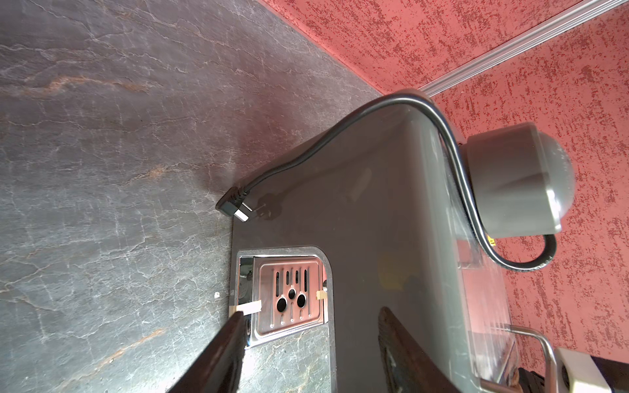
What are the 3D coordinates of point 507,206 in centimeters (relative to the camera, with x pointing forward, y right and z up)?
(13.5, 12.0, -0.6)

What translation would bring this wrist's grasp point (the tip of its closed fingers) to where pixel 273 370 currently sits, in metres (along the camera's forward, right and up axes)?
(0.227, -0.057, -0.189)

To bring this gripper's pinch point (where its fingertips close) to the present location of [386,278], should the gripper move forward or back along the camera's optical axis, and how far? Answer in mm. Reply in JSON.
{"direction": "forward", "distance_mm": 36}

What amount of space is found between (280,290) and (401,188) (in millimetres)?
245

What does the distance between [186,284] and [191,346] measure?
66mm

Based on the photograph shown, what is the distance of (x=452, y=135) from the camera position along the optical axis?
5.40 inches

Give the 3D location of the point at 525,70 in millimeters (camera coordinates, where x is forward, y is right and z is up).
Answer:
(615, 595, 327)

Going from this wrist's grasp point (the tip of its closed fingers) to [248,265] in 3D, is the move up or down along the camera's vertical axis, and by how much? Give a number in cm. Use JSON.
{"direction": "down", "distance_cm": 3.5}

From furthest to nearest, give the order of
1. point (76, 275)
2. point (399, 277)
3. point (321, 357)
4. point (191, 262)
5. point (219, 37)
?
point (321, 357)
point (219, 37)
point (191, 262)
point (76, 275)
point (399, 277)

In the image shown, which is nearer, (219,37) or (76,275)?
(76,275)

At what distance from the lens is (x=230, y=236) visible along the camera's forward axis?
31.4 centimetres

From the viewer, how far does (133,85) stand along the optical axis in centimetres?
26.6

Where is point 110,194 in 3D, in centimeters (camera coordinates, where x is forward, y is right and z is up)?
(23.5, -21.4, 0.1)

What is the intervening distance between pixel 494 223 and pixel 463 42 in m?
0.70

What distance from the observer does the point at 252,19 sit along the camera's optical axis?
41.4 cm

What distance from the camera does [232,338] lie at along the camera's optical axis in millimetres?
78

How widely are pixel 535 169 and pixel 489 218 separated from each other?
0.04 meters

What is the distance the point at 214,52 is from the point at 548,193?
42.0 cm

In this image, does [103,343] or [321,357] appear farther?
[321,357]

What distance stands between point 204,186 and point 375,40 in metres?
0.56

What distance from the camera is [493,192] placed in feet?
0.45

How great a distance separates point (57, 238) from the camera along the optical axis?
0.20 metres

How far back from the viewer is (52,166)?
21.0 centimetres

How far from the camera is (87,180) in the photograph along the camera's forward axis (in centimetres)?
22.4

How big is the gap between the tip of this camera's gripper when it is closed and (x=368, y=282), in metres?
0.06

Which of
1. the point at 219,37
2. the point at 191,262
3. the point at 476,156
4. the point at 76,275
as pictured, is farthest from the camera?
the point at 219,37
